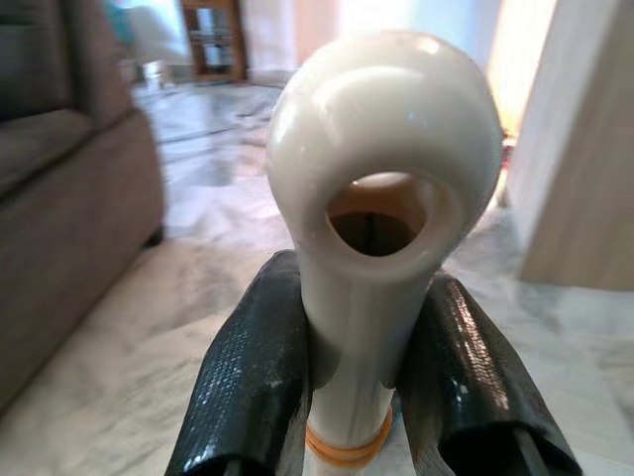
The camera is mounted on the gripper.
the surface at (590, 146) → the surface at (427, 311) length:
1031mm
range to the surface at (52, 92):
927mm
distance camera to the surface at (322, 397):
80mm
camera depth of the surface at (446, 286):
80mm
